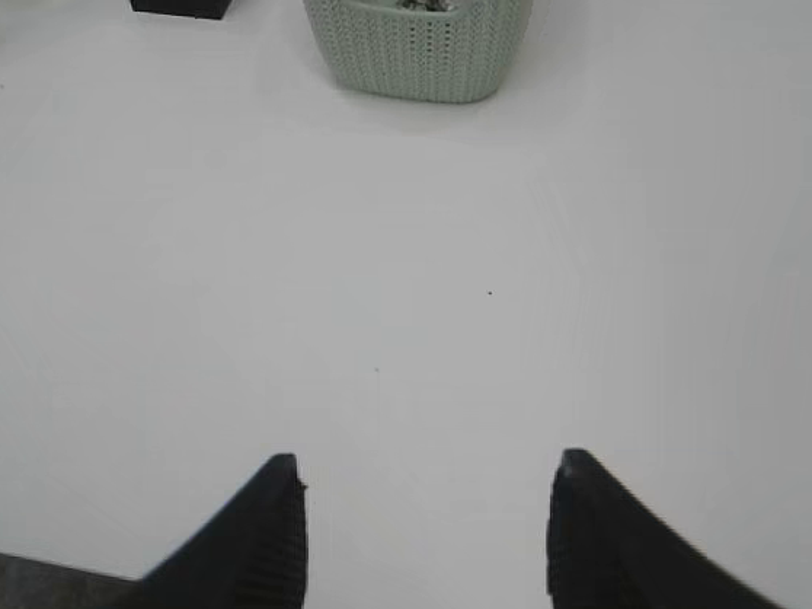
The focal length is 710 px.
1. Sighting down the gripper, is the basket at pixel (416,57) within 0.8 inches of that line?
no
2. What's the camera's distance to the basket at pixel (416,57)? Report lengths in inches. Round it.
17 inches
